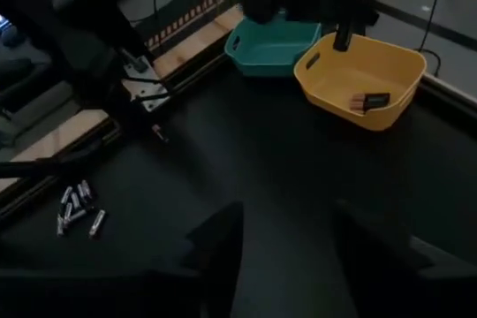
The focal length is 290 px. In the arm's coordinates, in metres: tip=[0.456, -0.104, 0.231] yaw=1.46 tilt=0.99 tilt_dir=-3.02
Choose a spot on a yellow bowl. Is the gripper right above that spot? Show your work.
Yellow bowl: at (360, 78)
Where the gripper would land: (344, 296)
Gap right in the picture ≈ 0.073 m
Gap up in the picture ≈ 0.297 m
Picture right, in the arm's axes = (cos(yaw), sin(yaw)) = (cos(1.46), sin(1.46)) = (0.111, 0.994)
Picture up, in the arm's axes = (-sin(yaw), cos(yaw)) = (-0.994, 0.111)
Move = gap right * picture right + gap up * picture up = 0.073 * (0.111, 0.994) + 0.297 * (-0.994, 0.111) = (-0.287, 0.106) m
Target = tip + move = (0.456, -0.104) + (-0.287, 0.106) = (0.169, 0.002) m
Distance to move = sqrt((-0.287)^2 + 0.106^2) = 0.306 m
Lined up (within 0.02 m)? 0.306 >= 0.02, so no
